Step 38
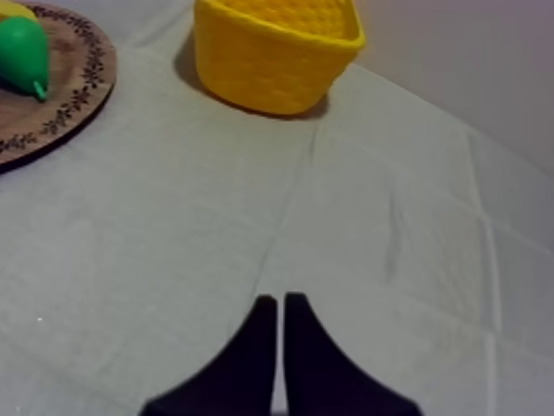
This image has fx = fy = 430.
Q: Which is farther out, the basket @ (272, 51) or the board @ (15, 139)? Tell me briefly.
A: The basket is the farther one.
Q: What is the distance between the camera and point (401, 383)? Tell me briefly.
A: It's roughly 11 inches from the lens.
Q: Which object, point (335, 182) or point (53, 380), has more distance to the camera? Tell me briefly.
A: That would be point (335, 182).
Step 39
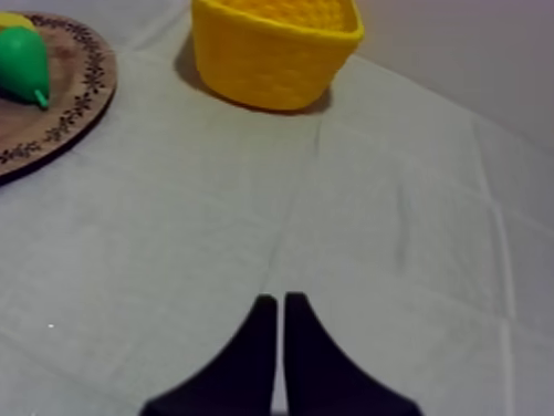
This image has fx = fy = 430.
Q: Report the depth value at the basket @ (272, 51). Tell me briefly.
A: The depth is 15 inches.
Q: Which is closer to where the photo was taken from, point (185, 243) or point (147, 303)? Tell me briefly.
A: Point (147, 303) sits closer.
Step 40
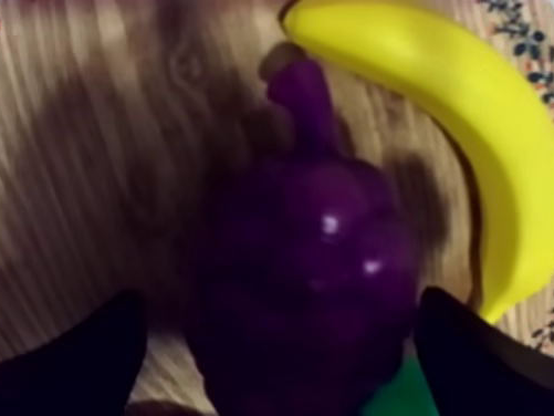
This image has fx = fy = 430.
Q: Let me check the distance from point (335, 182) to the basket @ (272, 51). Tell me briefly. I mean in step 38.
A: Around 5 inches.
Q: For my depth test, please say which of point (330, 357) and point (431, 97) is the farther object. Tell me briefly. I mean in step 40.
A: The more distant is point (431, 97).
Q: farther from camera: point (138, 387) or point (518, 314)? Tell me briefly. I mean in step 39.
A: Probably point (518, 314).
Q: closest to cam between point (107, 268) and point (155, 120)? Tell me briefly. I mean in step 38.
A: Point (107, 268) is closer.
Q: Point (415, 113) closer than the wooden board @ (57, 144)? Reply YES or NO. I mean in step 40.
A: NO
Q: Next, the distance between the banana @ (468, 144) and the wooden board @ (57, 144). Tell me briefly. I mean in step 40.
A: 5 inches
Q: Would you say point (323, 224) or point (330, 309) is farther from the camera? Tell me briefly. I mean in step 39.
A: I think point (323, 224).
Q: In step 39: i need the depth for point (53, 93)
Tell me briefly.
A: Roughly 15 inches from the viewpoint.
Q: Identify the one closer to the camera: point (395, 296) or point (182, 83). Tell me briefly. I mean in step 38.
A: Point (395, 296).
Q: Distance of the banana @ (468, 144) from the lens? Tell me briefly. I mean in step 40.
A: 5 inches.
